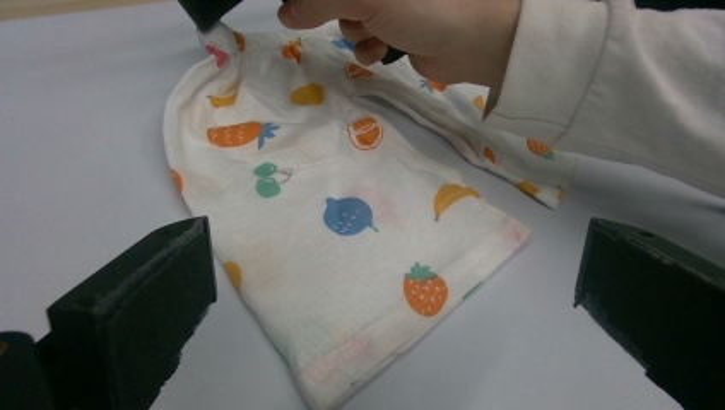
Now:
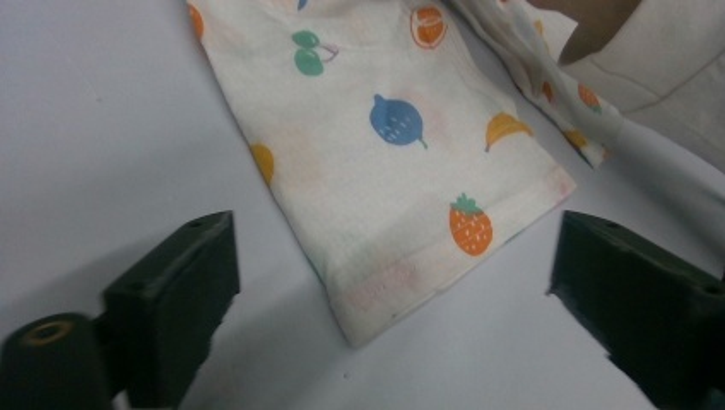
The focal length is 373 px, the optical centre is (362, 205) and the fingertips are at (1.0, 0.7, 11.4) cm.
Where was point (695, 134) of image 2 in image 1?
[609, 149]
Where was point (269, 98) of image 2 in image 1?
[236, 223]
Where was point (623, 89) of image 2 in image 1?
[533, 128]
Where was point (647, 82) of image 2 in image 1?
[548, 118]
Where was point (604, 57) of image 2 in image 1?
[502, 108]
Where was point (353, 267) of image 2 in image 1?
[313, 347]
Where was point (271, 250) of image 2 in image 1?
[240, 343]
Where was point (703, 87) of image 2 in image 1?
[592, 111]
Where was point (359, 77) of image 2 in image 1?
[312, 187]
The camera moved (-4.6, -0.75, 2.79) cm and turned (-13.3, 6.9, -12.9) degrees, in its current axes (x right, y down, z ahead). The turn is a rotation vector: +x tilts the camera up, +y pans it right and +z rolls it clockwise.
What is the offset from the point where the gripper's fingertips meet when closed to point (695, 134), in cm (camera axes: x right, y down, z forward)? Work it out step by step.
Same point in image 1: (609, 149)
Lens distortion: small
With the camera's turn undone = (609, 149) rotated by (13.3, -6.9, 12.9) degrees = (574, 116)
Disparity in x = 574 - 695 = -121 px
Pixels from centre = 574 - 362 = 212 px
Depth = (focal length * move right - pixels from centre * move ahead) / disparity = (373 * (-4.6) - 212 * 2.79) / (-121) = (-1715.8 - 591.48) / (-121) = -2307.28 / (-121) = 19.1 cm
Right of the camera: about 17.2 cm
Down from the camera: about -3.7 cm
Offset = (right, down, depth) - fingertips = (17.2, -3.7, 19.1) - (1.0, 0.7, 11.4) = (16.2, -4.4, 7.7) cm
If I closed now, would that point be between the fingertips? no
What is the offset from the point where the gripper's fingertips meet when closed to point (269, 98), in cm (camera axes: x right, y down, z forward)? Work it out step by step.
Same point in image 1: (236, 223)
Lens distortion: small
With the camera's turn undone = (236, 223) rotated by (13.3, -6.9, 12.9) degrees = (189, 98)
Disparity in x = 189 - 269 = -80 px
Pixels from centre = 189 - 362 = -173 px
Depth = (focal length * move right - pixels from centre * move ahead) / disparity = (373 * (-4.6) - (-173) * 2.79) / (-80) = (-1715.8 - (-482.67)) / (-80) = -1233.13 / (-80) = 15.4 cm
Right of the camera = (x - centre x) * depth / focal length = (269 - 362) * 15.4 / 373 = -3.8 cm
Down from the camera = (y - centre y) * depth / focal length = (98 - 205) * 15.4 / 373 = -4.4 cm
Offset = (right, down, depth) - fingertips = (-3.8, -4.4, 15.4) - (1.0, 0.7, 11.4) = (-4.8, -5.1, 4.0) cm
If I closed now, would that point be between the fingertips? no
